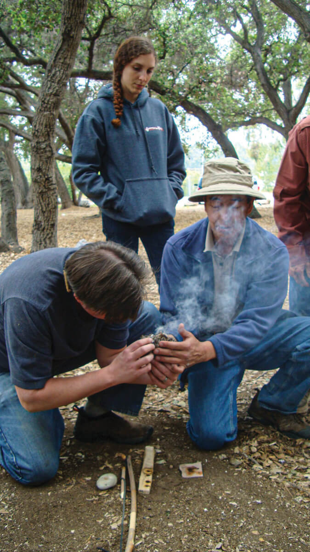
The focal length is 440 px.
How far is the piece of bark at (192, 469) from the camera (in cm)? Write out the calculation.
Opposite edges: (179, 469), (202, 469)
Physical span ≈ 12.1 cm
Span in pixels = 202 − 179 = 23 px
Depth = focal length × physical span ÷ span in pixels = 440 × 12.1 ÷ 23 = 231.5 cm
